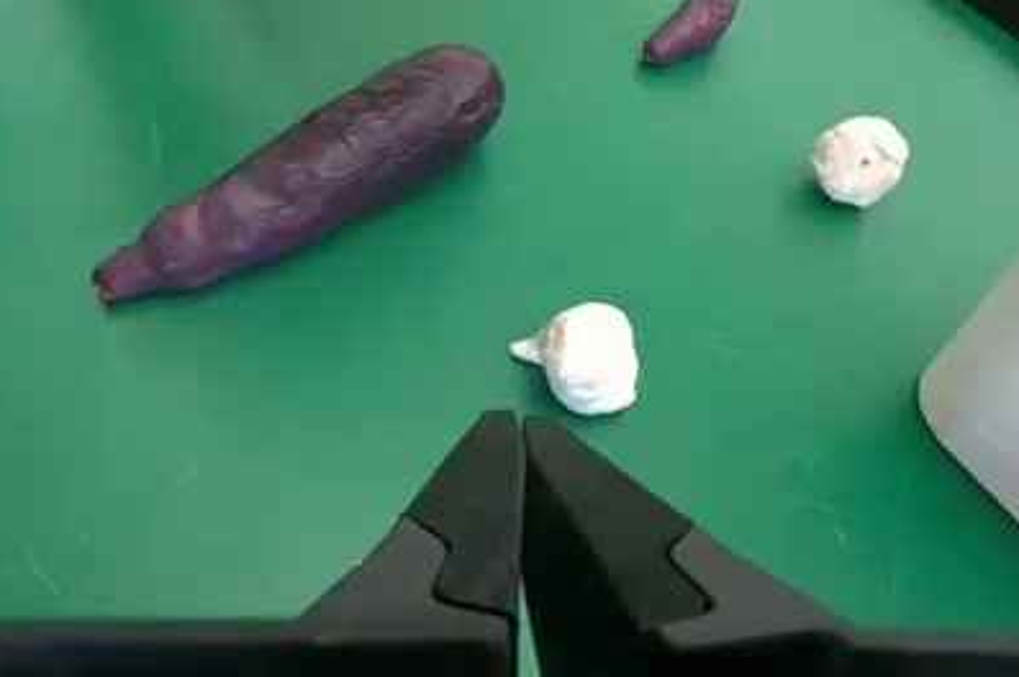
[request] Wider than 20mm? I mean the long purple eggplant. Yes or no?
[reply] Yes.
[request] Give me a length estimate for the long purple eggplant. (Unit: mm) A rough figure will do. Digits only.
[reply] 159
